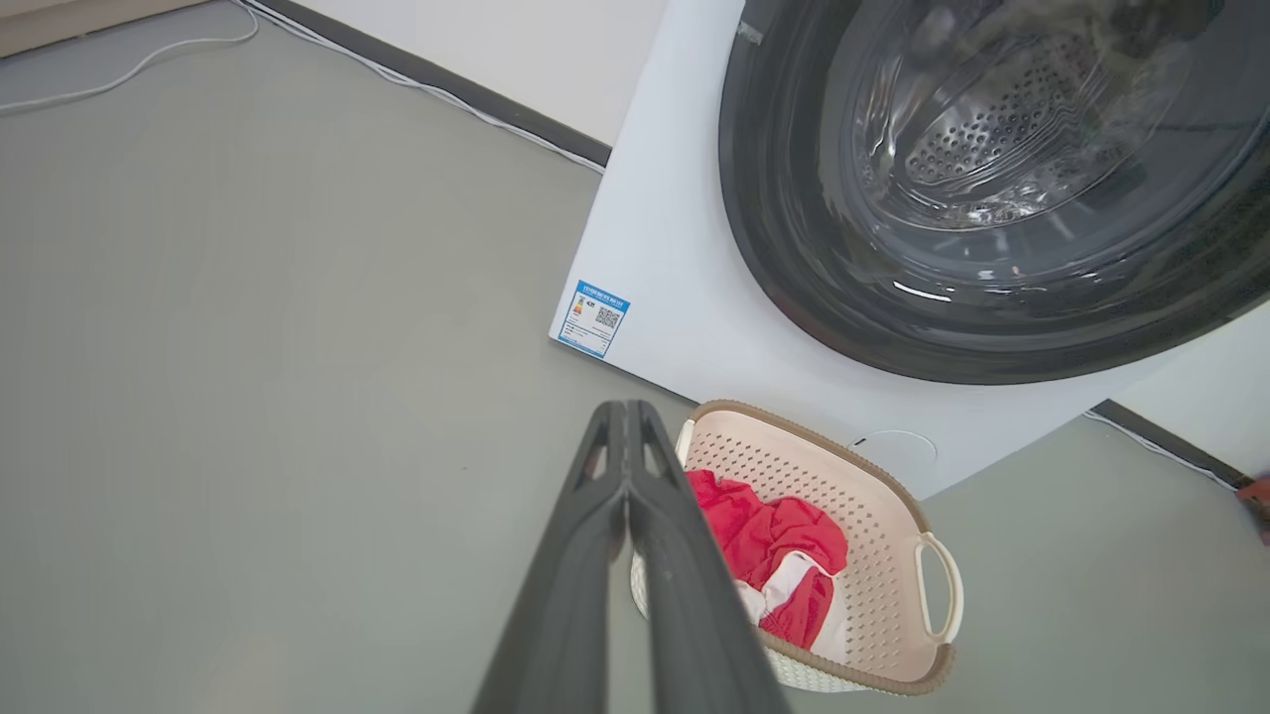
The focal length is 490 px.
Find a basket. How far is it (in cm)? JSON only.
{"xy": [738, 442], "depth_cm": 58.6}
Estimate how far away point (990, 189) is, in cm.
45.4
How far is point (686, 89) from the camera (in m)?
0.426
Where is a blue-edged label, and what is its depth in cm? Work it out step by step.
Position in the image: (597, 308)
Edge pixels: (568, 309), (616, 331)
Apparent span = √((616 − 568)² + (331 − 309)²) = 53 px
Real span ≈ 6.8 cm
Distance from the camera = focal length × real span ÷ apparent span = 490 × 6.8 ÷ 53 = 62.9 cm
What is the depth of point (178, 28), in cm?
84.4
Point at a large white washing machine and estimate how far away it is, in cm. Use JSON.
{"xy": [933, 209], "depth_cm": 47.5}
